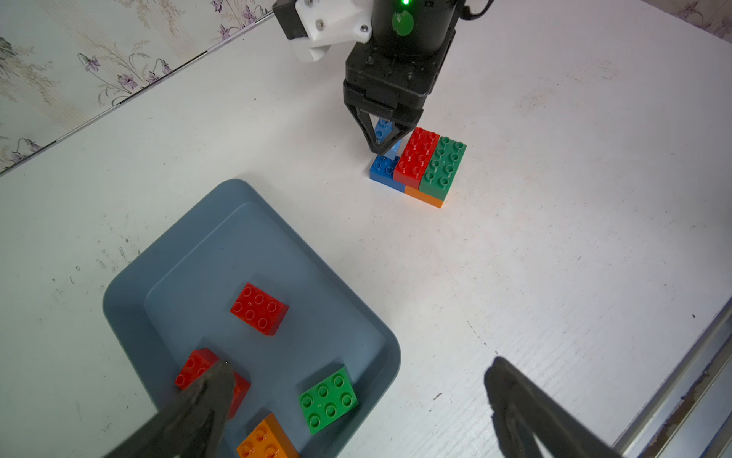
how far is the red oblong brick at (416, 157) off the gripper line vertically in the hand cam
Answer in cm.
2.0 up

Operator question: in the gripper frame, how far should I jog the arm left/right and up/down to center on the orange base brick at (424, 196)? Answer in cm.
7.5 right, 2.1 down

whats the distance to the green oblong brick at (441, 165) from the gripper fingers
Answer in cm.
23.9

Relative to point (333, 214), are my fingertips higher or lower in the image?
lower

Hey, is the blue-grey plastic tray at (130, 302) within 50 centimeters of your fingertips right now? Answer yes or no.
yes

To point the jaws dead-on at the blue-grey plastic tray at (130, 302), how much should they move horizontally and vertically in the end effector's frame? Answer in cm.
25.9 left, 11.4 down

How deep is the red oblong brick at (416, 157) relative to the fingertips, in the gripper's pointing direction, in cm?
23.0

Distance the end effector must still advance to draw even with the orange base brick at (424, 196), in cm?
22.4

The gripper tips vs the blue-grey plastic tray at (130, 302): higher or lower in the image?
lower

